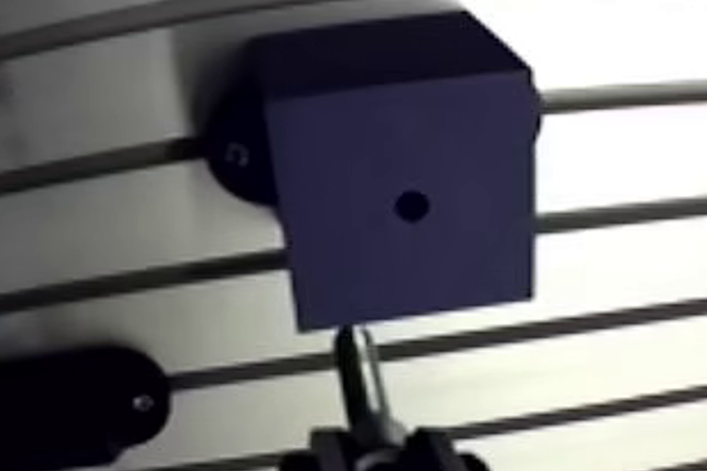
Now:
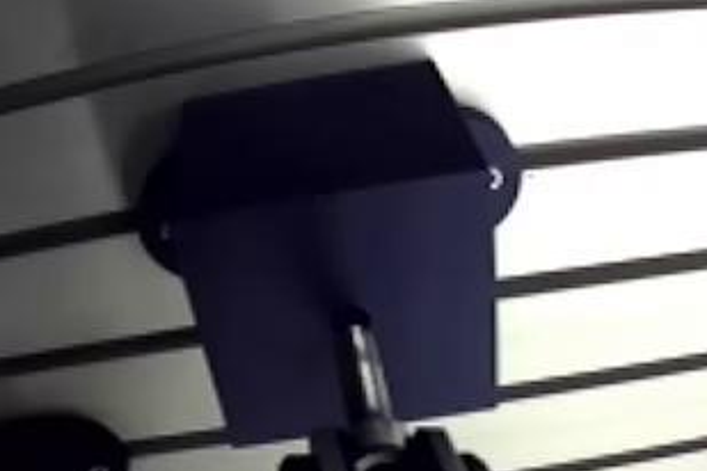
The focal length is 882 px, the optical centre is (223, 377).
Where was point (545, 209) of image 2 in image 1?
[560, 152]
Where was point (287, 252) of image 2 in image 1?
[362, 136]
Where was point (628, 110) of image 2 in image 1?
[631, 64]
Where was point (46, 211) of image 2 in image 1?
[119, 136]
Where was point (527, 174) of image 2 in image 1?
[546, 119]
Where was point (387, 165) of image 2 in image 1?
[445, 68]
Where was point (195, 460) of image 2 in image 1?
[234, 396]
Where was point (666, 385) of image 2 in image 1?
[667, 330]
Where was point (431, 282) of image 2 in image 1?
[481, 170]
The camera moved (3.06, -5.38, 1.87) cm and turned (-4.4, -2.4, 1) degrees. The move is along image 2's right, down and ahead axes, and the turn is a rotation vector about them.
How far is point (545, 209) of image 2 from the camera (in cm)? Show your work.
Match in image 1: (560, 152)
Lens distortion: too large to triangulate
Estimated depth ≈ 27.1 cm
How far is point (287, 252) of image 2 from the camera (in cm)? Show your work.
Match in image 1: (362, 136)
Lens distortion: too large to triangulate
Estimated depth ≈ 20.1 cm
